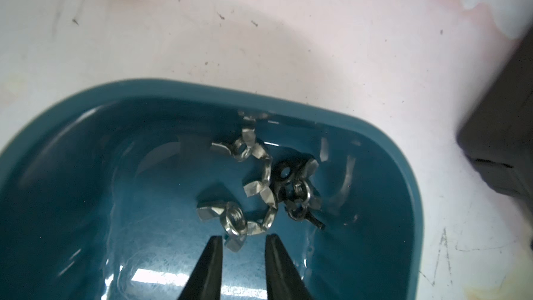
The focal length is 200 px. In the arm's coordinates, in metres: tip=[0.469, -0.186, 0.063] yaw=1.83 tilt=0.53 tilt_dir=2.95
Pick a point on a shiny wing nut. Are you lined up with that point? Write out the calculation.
Shiny wing nut: pixel (209, 210)
Where the gripper would land: (230, 215)
Gap right in the picture ~ -0.014 m
Gap up in the picture ~ 0.004 m
Picture right, in the arm's axes = (cos(yaw), sin(yaw)) = (cos(1.83), sin(1.83)) = (-0.256, 0.967)
Picture up, in the arm's axes = (-sin(yaw), cos(yaw)) = (-0.967, -0.256)
Move = gap right * picture right + gap up * picture up = -0.014 * (-0.256, 0.967) + 0.004 * (-0.967, -0.256) = (0.000, -0.015) m
New position = tip + move = (0.469, -0.186) + (0.000, -0.015) = (0.469, -0.201) m
Distance to move = sqrt(0.000**2 + (-0.015)**2) = 0.015 m
Lined up (within 0.02 m)? 0.015 < 0.02, so yes
